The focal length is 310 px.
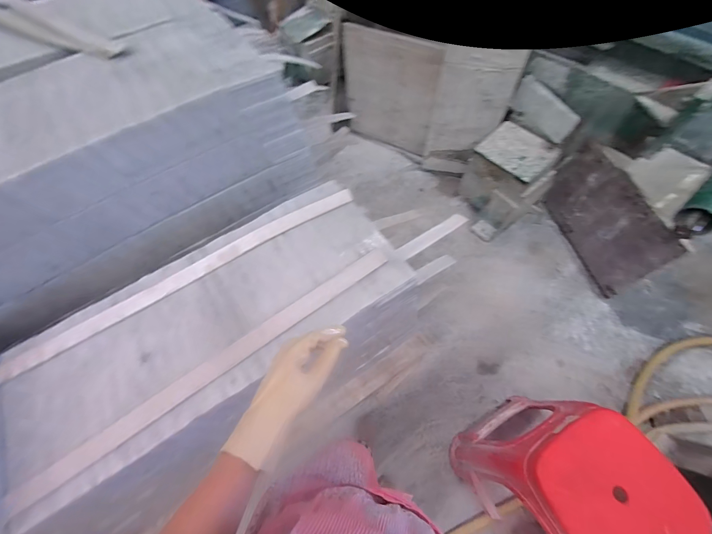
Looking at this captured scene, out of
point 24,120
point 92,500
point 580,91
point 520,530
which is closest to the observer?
point 92,500

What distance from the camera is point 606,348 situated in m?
1.25

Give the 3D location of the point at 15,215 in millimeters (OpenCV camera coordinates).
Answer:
(-580, -88, 529)

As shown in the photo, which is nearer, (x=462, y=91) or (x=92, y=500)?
(x=92, y=500)

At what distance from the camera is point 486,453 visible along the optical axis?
881 millimetres

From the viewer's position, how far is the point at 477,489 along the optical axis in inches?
37.92

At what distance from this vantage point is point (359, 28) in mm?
1403

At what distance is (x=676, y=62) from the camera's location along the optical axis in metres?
1.00

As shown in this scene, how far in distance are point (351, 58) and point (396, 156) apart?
0.55m

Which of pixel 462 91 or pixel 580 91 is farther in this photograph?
pixel 462 91

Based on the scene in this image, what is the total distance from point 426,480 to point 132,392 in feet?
3.30

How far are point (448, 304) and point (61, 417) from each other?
4.047 ft

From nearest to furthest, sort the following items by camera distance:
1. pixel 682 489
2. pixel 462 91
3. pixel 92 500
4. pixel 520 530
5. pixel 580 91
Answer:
pixel 92 500 → pixel 682 489 → pixel 520 530 → pixel 580 91 → pixel 462 91

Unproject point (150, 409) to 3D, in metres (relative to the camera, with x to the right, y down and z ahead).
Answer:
(-0.326, 0.226, 0.494)

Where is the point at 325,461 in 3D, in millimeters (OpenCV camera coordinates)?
(-55, 357, 571)

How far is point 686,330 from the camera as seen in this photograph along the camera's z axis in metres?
1.30

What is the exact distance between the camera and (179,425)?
488 mm

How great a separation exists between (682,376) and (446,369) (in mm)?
867

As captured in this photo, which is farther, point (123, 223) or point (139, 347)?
point (123, 223)

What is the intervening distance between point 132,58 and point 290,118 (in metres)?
0.33

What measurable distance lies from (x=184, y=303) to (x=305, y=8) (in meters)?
2.12

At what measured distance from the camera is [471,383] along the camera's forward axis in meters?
1.24

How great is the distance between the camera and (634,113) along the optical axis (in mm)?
1088
